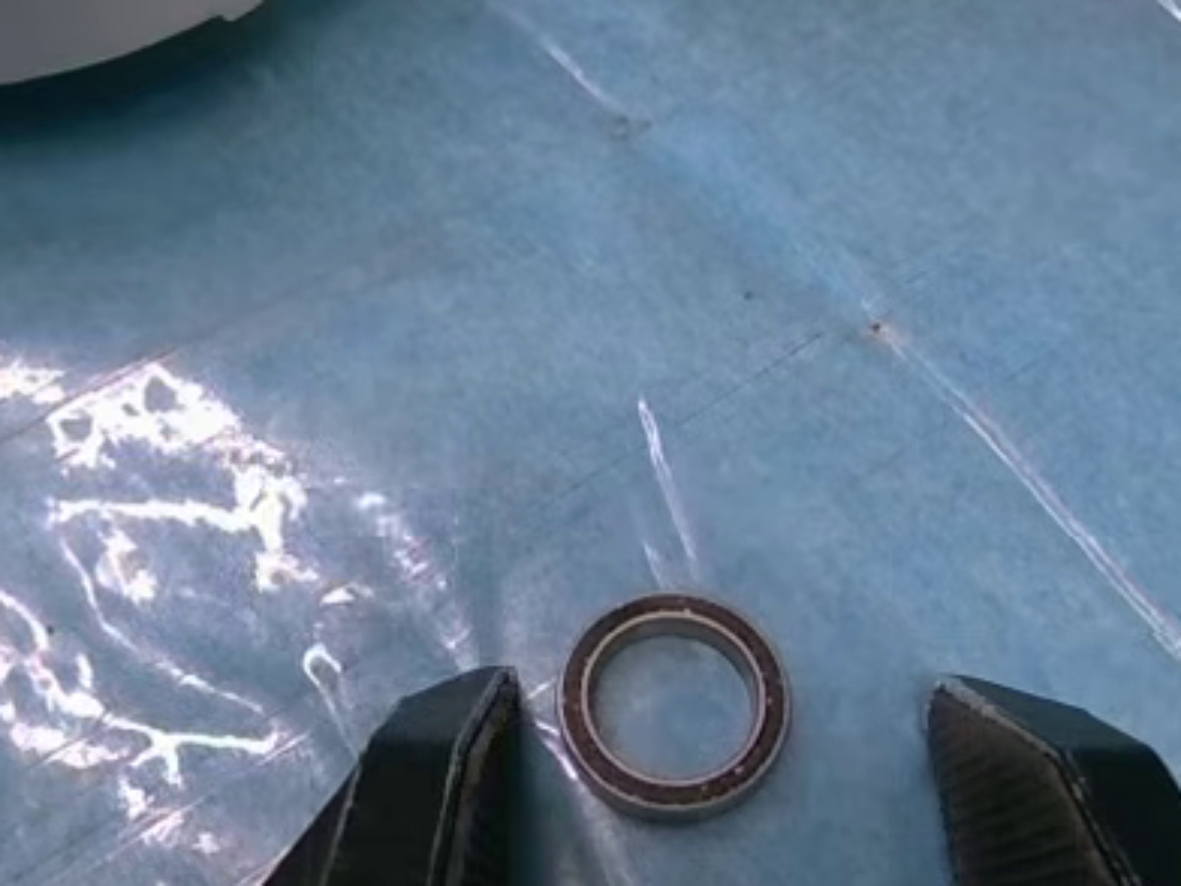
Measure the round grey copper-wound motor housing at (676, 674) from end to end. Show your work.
Actual size: about 2.1 cm
Opposite edges: (676, 595), (676, 821)
Size in pixels = 821 - 595 = 226 px
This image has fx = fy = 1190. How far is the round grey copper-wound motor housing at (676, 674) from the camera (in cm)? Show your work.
Distance from the camera = focal length * actual size / size in pixels = 1190 * 2.1 / 226 = 11.1 cm
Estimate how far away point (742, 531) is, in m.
0.115
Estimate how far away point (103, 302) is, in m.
0.123
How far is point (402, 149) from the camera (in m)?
0.134
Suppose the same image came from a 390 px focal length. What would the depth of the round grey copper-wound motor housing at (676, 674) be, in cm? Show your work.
Distance from the camera = focal length * actual size / size in pixels = 390 * 2.1 / 226 = 3.6 cm
